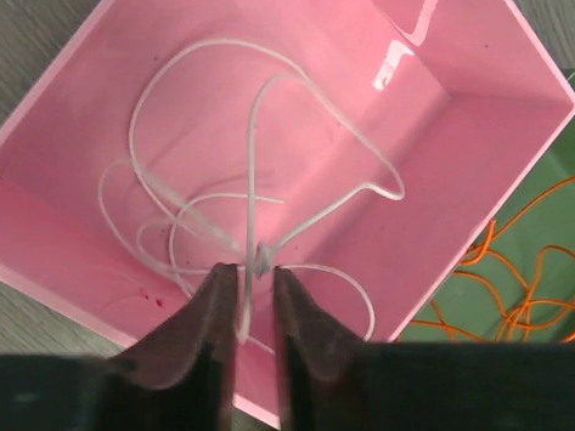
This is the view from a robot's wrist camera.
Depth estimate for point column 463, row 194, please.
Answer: 19.9 centimeters
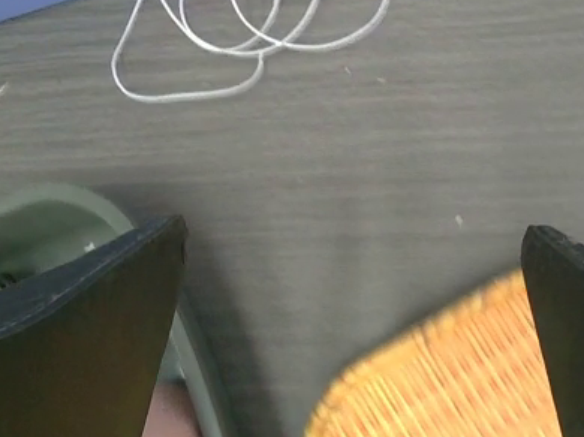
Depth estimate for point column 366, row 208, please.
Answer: 32.4 centimeters
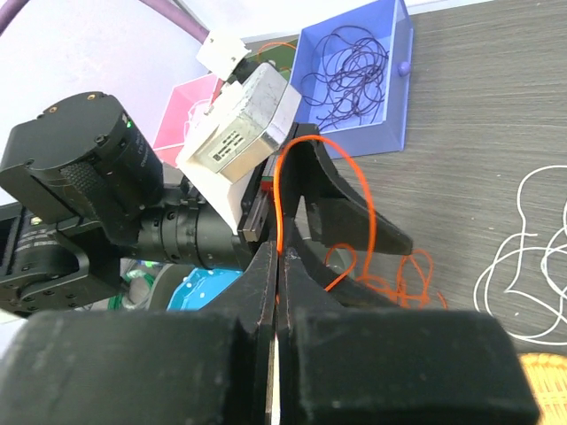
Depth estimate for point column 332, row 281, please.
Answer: 19.4 centimeters
